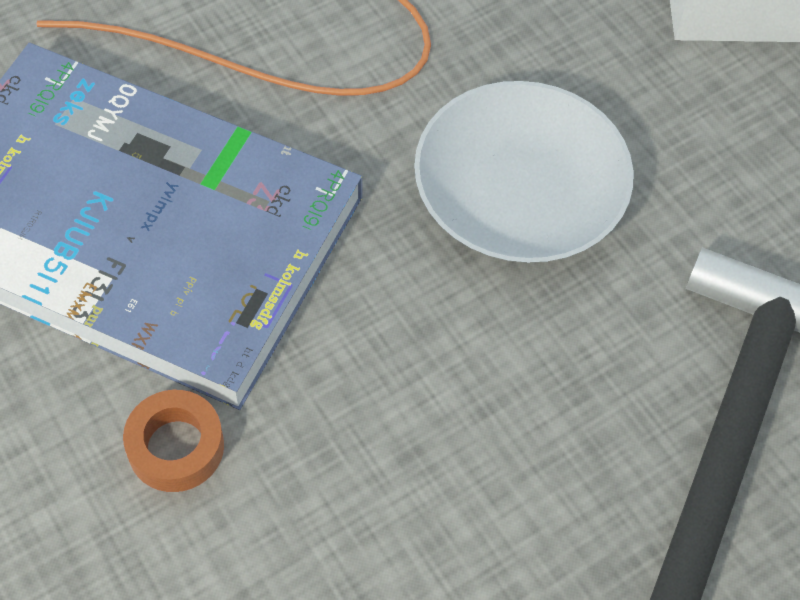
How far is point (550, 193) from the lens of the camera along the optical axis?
0.877 m

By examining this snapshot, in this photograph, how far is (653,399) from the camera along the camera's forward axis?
813 millimetres

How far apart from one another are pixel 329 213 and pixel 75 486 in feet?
0.715

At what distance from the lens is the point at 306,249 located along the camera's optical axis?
32.59 inches

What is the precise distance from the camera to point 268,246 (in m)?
0.828

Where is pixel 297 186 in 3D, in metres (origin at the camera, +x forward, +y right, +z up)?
(0.849, -0.062, 0.069)

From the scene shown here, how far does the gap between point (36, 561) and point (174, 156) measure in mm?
258

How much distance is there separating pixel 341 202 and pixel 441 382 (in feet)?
0.414

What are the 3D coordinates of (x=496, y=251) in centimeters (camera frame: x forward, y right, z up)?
(83.9, 5.8, 2.9)

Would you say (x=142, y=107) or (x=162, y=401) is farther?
(x=142, y=107)

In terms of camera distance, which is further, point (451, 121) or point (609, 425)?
point (451, 121)

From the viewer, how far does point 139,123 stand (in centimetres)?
86.9

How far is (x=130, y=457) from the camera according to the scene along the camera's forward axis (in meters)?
0.767

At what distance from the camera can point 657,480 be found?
2.587ft

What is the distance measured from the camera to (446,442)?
0.797m

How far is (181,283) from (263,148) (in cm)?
10.6

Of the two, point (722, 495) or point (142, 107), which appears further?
point (142, 107)
